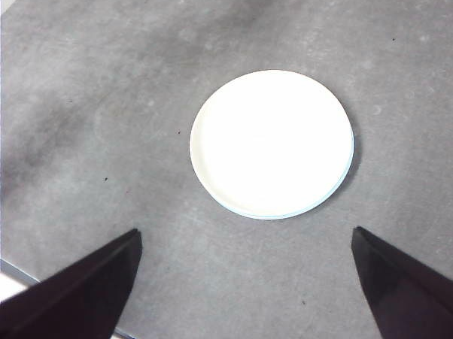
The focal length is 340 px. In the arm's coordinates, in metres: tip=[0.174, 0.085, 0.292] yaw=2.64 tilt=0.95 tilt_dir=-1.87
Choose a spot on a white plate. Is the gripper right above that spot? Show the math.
White plate: pixel (272, 145)
Going straight down, the gripper lands at: (313, 321)
Gap right in the image ≈ -0.034 m
Gap up in the image ≈ 0.210 m
Image right, in the arm's axes = (cos(yaw), sin(yaw)) = (cos(2.64), sin(2.64)) = (-0.877, 0.481)
Image up, in the arm's axes = (-sin(yaw), cos(yaw)) = (-0.481, -0.877)
Move = gap right × image right + gap up × image up = -0.034 × (-0.877, 0.481) + 0.210 × (-0.481, -0.877) = (-0.071, -0.201) m
Target = tip + move = (0.174, 0.085) + (-0.071, -0.201) = (0.103, -0.116) m
Distance to move = √((-0.071)² + (-0.201)²) = 0.213 m
Lined up (within 0.02 m)? 0.213 ≥ 0.02, so no
